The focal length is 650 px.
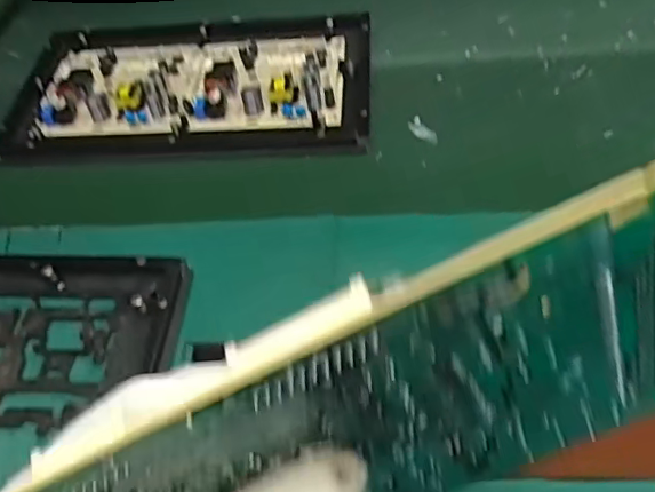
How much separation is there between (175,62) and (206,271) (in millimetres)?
259

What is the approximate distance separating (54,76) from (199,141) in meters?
0.168

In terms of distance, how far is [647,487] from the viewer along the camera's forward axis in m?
0.341

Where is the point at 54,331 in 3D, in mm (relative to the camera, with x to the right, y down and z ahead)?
(-185, 58, 433)

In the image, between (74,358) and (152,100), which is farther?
(152,100)

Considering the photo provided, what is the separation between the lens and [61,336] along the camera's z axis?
0.431 metres

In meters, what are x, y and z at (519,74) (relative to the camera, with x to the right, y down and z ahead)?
(0.167, -0.149, 0.570)

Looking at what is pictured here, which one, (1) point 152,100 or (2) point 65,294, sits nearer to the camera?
(2) point 65,294

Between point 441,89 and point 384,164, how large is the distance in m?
0.086

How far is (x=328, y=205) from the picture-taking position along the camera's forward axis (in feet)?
1.869

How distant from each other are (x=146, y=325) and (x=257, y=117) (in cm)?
22.5

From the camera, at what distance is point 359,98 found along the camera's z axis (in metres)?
0.582

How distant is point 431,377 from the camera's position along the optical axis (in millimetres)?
134

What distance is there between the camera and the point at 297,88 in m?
0.570

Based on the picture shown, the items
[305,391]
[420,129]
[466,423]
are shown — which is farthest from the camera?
[420,129]

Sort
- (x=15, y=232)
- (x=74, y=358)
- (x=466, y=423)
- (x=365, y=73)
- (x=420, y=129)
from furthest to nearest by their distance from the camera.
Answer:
(x=365, y=73) → (x=420, y=129) → (x=15, y=232) → (x=74, y=358) → (x=466, y=423)

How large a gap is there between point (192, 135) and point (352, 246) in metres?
0.191

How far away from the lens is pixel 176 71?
2.011ft

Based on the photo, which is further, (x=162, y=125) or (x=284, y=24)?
(x=284, y=24)

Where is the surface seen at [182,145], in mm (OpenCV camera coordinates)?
(-126, -87, 559)

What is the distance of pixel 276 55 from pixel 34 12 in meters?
0.285

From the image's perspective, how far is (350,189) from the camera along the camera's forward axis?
573mm

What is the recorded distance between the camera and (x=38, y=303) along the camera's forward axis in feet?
1.462
